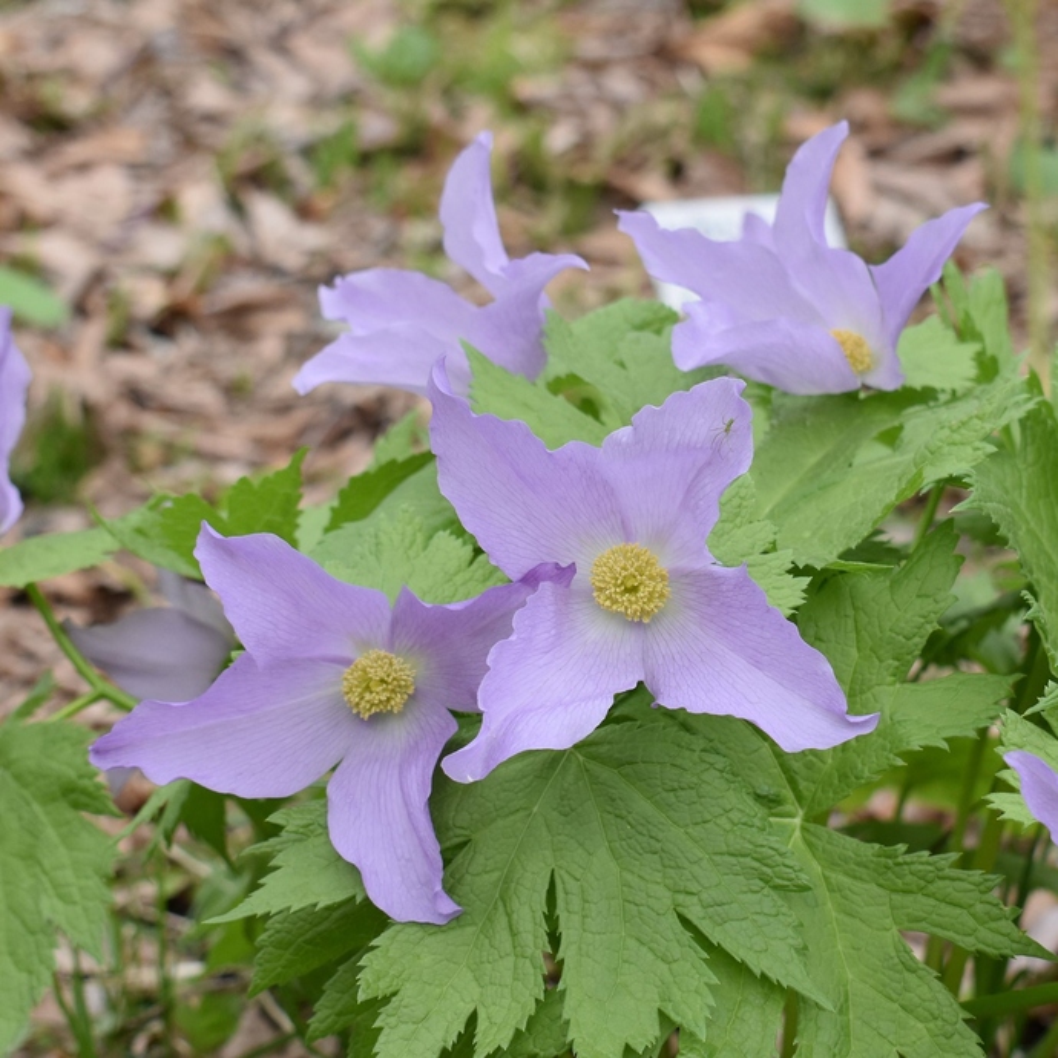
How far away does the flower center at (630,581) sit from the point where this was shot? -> Estimated at 32.1 cm.
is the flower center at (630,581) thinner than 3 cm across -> Yes.
